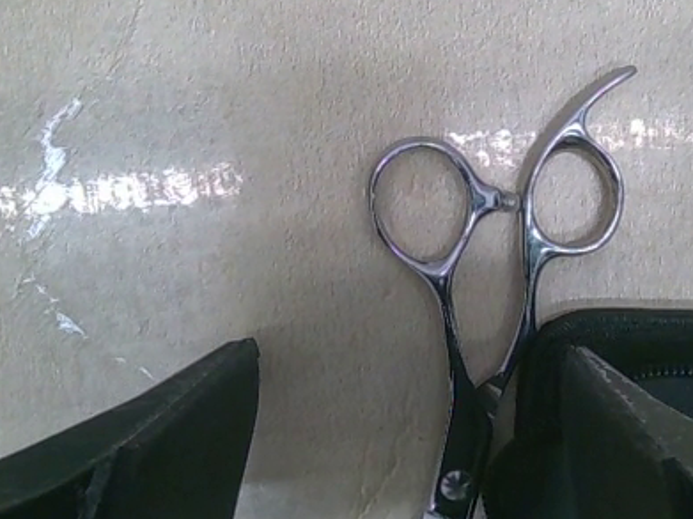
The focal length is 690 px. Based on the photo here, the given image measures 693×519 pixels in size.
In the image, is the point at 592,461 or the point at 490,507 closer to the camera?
the point at 592,461

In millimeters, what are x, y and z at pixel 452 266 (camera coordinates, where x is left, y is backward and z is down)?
(-23, -148, 2)

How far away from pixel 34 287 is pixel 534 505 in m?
0.119

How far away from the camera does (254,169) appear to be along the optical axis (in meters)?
0.151

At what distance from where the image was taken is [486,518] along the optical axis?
0.514 feet

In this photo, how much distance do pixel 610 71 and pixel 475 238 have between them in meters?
0.047

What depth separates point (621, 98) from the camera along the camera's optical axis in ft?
0.471

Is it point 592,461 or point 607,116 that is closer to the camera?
point 592,461

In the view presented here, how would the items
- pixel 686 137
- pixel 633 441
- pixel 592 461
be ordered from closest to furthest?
pixel 633 441, pixel 592 461, pixel 686 137

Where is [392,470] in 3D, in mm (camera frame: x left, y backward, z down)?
(-11, -159, 48)

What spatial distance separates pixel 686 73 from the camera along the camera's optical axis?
0.142 m

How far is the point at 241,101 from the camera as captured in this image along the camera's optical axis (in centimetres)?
14.9

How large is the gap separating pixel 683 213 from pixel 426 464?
8.2cm

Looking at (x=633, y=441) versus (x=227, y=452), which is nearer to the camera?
(x=633, y=441)

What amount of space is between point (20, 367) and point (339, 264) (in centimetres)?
7.2

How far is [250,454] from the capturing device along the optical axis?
16.0 centimetres

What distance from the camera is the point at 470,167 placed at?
146 mm

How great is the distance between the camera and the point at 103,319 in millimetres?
157

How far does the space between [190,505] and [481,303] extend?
72mm

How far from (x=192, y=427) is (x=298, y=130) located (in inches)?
2.57

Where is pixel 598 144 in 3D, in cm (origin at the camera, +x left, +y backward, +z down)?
(-5.4, -14.4, -2.5)

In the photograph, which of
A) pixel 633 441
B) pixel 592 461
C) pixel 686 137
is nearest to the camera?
pixel 633 441

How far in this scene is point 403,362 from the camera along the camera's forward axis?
0.155 m
